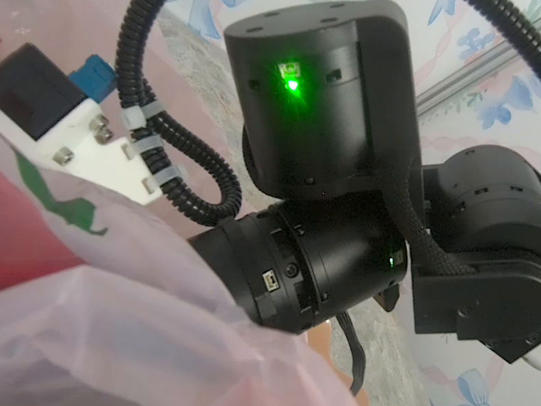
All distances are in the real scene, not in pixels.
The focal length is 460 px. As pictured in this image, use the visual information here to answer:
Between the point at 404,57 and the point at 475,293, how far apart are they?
9.6cm

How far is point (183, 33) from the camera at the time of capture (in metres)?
0.657

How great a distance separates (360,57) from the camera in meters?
0.170

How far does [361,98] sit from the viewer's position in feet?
0.576

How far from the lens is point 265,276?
0.185 metres

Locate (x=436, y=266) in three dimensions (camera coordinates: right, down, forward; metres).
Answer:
(0.070, 0.025, 0.183)

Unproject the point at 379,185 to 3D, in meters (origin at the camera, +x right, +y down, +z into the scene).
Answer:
(0.047, -0.007, 0.190)

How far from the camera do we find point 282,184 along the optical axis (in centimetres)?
19.3

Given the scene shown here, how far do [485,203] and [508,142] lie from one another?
0.755 m

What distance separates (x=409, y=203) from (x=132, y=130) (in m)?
0.117

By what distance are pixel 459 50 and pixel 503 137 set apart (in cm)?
18.2

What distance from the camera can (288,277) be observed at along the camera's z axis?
0.614ft

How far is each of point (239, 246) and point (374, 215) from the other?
0.059 metres

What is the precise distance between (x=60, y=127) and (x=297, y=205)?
0.302 ft

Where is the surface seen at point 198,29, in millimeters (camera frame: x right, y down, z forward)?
(-99, -239, 722)

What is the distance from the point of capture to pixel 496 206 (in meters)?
0.186

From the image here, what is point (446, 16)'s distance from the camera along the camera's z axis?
78.8cm

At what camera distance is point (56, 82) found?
7.49 inches
